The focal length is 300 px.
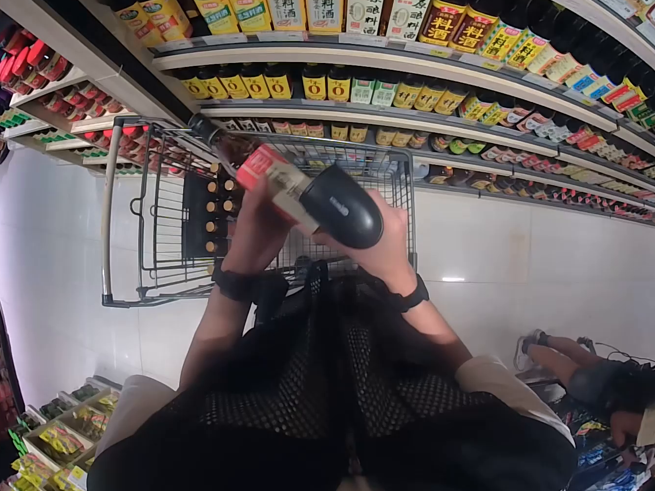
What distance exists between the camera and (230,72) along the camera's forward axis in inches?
25.15

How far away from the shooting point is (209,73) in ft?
2.10

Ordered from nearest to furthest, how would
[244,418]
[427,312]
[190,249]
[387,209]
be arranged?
[244,418]
[387,209]
[427,312]
[190,249]

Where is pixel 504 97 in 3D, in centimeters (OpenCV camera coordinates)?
(46.5, -38.0, 61.7)

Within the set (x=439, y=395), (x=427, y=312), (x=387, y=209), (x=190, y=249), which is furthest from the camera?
(x=190, y=249)

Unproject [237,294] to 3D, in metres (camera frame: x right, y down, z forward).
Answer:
(-0.123, 0.067, 0.396)

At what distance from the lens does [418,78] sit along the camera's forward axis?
619mm

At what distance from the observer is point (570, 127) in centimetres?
64.8

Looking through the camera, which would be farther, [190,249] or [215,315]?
[190,249]

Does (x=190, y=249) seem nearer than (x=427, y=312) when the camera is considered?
No

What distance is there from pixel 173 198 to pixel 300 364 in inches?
28.02

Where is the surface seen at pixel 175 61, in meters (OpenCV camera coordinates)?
(-0.347, -0.407, 0.521)

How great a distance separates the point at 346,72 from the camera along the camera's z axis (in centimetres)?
63.6

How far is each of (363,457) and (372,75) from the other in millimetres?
736

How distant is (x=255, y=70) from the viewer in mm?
634

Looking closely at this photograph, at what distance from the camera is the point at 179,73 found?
63.5 cm

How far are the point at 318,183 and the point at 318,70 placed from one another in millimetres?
462

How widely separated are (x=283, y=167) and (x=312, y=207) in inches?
3.05

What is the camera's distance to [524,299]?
5.465 feet

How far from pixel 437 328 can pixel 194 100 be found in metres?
0.88

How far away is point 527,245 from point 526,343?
0.63 metres

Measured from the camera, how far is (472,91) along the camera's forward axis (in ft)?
2.11

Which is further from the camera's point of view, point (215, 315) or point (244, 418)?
point (215, 315)
